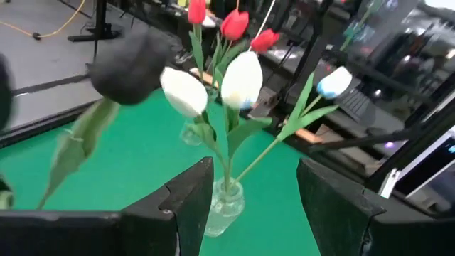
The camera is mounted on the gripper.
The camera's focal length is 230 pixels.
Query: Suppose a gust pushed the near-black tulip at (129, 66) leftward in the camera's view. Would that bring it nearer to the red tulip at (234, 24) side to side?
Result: no
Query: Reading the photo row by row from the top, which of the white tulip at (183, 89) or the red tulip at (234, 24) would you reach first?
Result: the red tulip
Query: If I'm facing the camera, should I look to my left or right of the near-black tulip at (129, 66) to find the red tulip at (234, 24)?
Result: left
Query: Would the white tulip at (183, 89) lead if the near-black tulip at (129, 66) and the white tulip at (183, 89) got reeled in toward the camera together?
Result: no
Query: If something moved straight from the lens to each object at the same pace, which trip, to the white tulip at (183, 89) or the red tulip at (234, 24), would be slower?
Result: the red tulip
